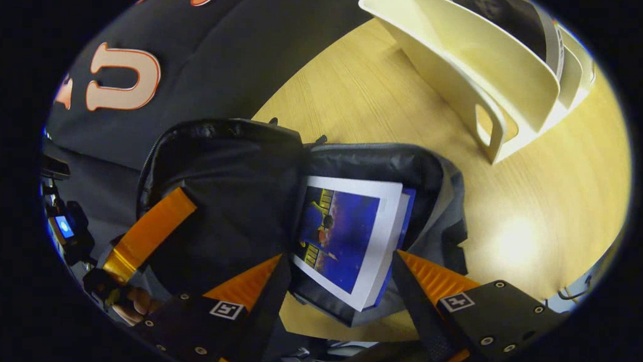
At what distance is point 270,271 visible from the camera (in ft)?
0.387

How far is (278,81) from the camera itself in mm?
555

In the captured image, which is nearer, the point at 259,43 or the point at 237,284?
the point at 237,284

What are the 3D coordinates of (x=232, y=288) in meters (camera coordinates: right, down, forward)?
(-0.052, 0.071, 0.092)

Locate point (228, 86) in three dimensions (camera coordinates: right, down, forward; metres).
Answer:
(-0.285, -0.317, 0.492)

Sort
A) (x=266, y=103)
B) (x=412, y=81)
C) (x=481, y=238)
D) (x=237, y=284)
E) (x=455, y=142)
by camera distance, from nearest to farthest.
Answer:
(x=237, y=284) < (x=481, y=238) < (x=455, y=142) < (x=412, y=81) < (x=266, y=103)

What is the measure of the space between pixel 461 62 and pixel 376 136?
0.210 metres

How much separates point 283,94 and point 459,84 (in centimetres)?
55.4

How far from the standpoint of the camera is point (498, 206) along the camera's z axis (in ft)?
0.543

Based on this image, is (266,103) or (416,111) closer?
(416,111)

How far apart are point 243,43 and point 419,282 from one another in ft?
1.939

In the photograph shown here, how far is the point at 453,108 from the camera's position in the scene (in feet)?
0.709

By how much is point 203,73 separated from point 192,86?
0.181 ft

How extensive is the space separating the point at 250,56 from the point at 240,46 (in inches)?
1.96

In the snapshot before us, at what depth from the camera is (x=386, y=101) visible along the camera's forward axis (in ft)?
1.001

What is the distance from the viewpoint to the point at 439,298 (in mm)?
70

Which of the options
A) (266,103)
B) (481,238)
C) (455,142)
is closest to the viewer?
(481,238)

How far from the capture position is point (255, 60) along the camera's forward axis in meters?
0.436

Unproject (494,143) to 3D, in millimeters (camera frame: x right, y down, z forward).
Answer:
(158, -38, 129)

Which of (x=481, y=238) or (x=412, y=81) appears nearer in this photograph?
(x=481, y=238)

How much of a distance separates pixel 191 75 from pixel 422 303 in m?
0.651

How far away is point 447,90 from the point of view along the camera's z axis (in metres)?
0.175

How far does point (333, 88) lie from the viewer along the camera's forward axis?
1.341ft
